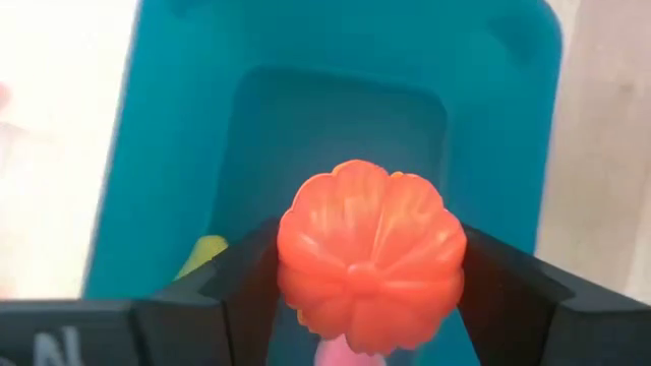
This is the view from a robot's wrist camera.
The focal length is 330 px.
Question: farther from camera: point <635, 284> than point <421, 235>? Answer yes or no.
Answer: yes

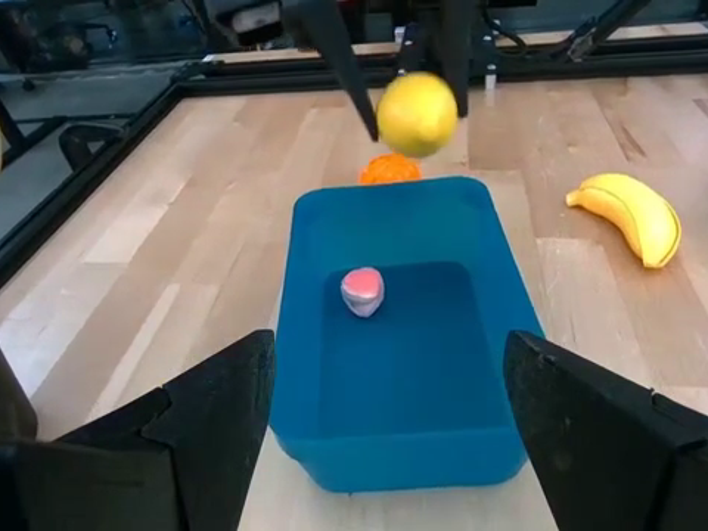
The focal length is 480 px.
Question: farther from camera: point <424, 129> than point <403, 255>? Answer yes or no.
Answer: no

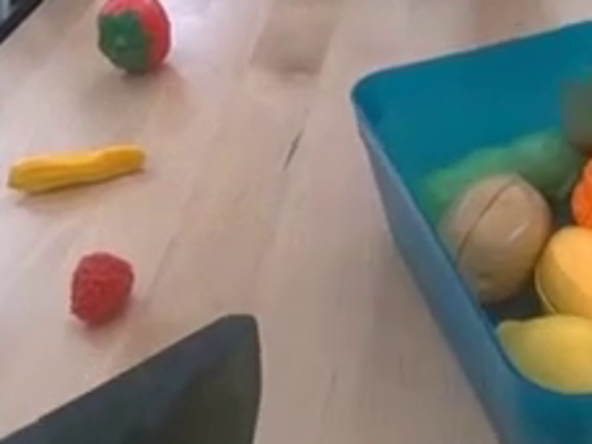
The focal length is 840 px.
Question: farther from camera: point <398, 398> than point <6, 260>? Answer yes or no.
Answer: no

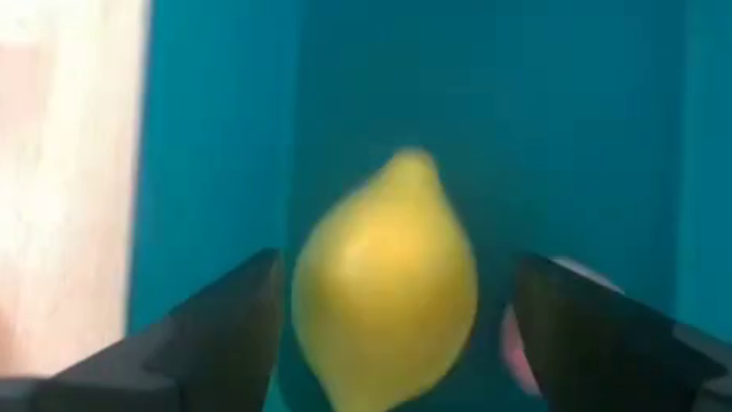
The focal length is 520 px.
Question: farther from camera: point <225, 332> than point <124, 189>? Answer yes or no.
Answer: no

